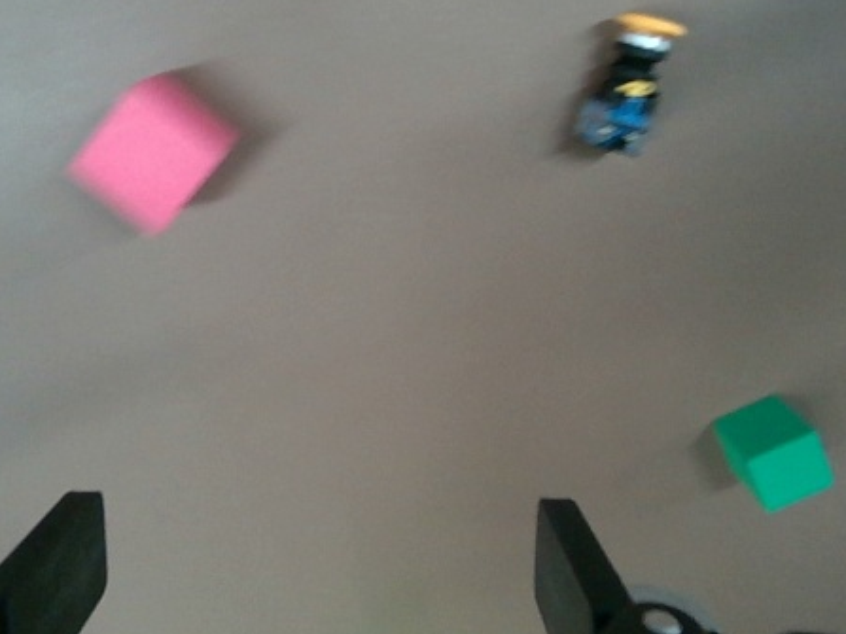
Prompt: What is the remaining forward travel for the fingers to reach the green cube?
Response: Around 31 cm

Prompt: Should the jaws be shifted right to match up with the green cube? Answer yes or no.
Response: Yes

